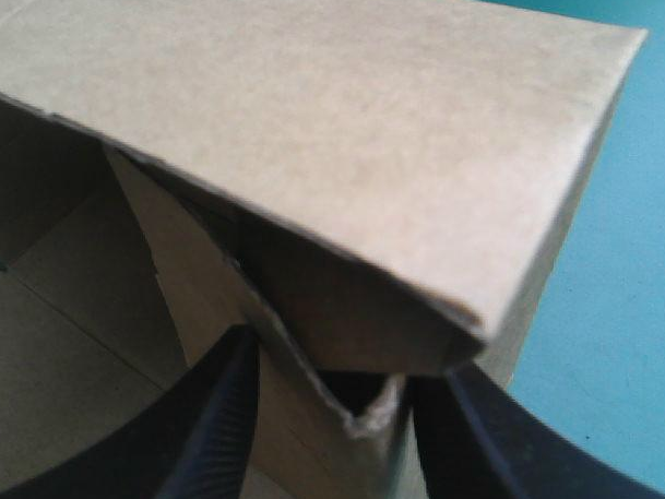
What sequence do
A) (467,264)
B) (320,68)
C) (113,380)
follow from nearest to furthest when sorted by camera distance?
(467,264) < (320,68) < (113,380)

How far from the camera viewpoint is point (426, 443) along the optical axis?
0.11 meters

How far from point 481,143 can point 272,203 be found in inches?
1.33

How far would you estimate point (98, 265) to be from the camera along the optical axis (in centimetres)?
30.3

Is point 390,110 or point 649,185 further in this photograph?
point 649,185

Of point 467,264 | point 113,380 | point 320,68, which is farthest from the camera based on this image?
point 113,380

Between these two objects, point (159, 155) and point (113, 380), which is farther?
point (113, 380)

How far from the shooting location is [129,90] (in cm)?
9.8

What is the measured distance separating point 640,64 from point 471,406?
1.160 feet

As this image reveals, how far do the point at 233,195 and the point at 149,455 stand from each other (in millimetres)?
36

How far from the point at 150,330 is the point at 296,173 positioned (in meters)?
0.23

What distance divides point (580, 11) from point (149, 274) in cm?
34.8

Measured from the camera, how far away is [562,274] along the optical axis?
0.28 m

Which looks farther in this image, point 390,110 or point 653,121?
point 653,121

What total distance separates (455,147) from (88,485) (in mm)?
67

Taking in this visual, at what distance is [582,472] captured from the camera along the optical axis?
0.231 feet

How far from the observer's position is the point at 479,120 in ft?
0.29

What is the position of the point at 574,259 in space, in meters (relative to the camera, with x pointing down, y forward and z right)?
(0.005, 0.287, 0.128)

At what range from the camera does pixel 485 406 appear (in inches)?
3.47

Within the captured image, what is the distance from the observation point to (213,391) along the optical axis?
0.296 feet

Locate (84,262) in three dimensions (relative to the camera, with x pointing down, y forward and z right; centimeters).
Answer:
(0.7, 30.5, -13.9)

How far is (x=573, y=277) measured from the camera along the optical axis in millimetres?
282

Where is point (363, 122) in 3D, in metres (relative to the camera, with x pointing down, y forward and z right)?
(-0.021, 0.088, 0.005)
